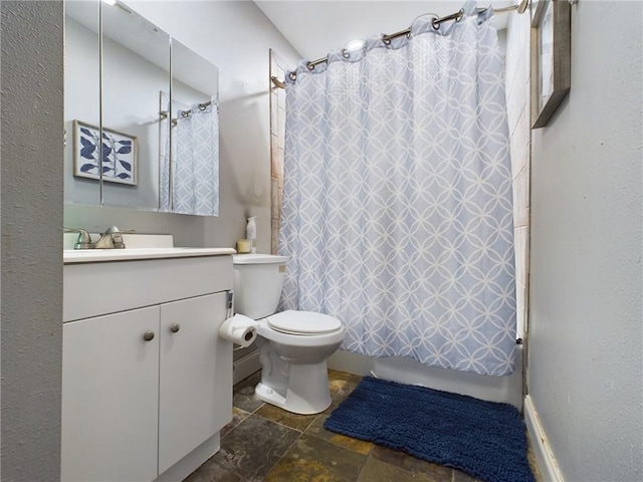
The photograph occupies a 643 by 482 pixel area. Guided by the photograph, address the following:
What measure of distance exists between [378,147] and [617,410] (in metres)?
1.41

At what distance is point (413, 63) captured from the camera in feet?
5.16

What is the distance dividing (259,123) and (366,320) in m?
1.46

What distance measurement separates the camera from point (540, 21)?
3.76ft

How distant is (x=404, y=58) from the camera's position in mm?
1607

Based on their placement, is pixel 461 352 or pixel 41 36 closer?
pixel 41 36

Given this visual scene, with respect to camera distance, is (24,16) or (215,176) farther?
(215,176)

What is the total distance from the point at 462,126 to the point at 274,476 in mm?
1709

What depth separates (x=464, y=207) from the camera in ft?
4.76

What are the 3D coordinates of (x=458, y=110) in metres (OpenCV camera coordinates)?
(0.69, -0.65, 1.47)

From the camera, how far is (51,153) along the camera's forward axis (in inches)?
13.9

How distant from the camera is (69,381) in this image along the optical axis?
27.6 inches

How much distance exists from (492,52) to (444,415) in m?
1.74

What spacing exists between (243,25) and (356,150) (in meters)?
1.06

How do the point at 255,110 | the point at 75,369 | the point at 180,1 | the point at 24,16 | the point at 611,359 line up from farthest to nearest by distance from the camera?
the point at 255,110, the point at 180,1, the point at 75,369, the point at 611,359, the point at 24,16

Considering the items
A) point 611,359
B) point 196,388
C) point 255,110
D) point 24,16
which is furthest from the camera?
point 255,110

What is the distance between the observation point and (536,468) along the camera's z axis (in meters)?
1.08

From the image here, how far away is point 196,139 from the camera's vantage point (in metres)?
1.51

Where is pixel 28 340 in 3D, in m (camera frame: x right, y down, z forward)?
(-0.33, 0.11, 0.33)

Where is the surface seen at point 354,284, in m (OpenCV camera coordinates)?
(0.19, 0.25, 1.70)

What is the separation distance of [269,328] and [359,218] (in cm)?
78

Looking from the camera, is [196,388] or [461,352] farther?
[461,352]

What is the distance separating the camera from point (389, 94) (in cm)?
164
